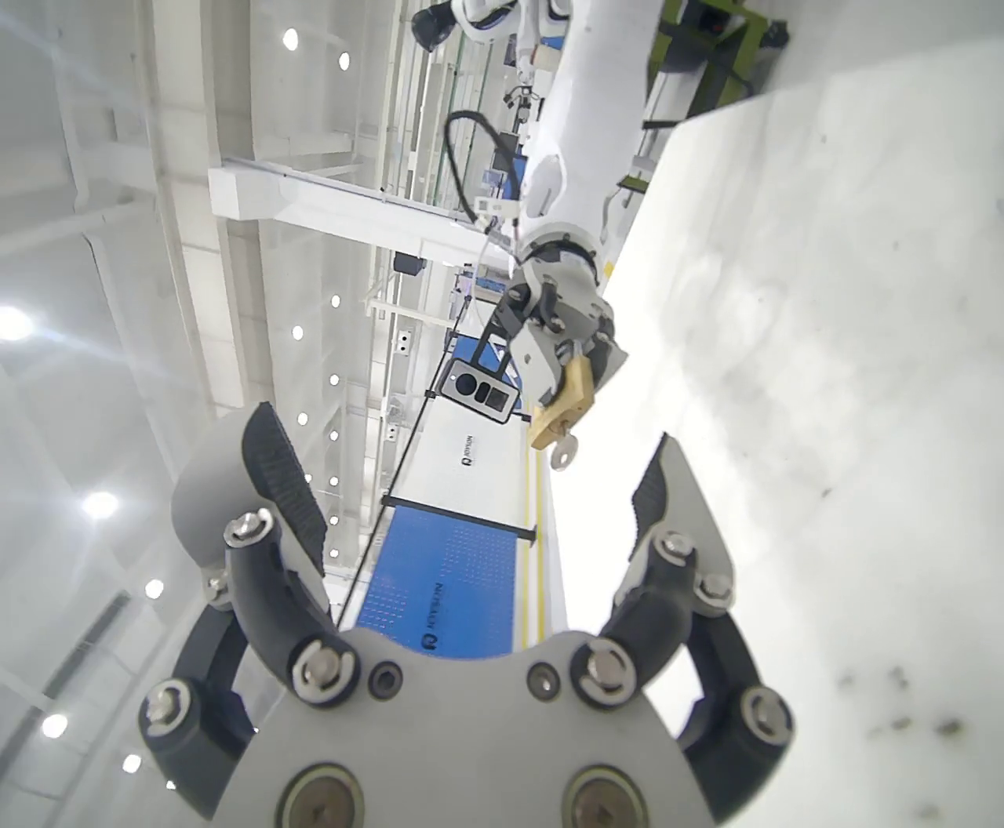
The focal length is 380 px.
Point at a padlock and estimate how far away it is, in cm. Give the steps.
Location: (565, 399)
Edges: (533, 447), (591, 368)
Span in pixels = √((591 - 533)² + (447 - 368)²) = 98 px
Physical span ≈ 4.9 cm
Distance from the camera = focal length × physical span / span in pixels = 380 × 4.9 / 98 = 19.0 cm
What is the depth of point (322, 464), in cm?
582.8
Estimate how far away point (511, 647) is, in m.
2.167
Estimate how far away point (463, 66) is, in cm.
448.3
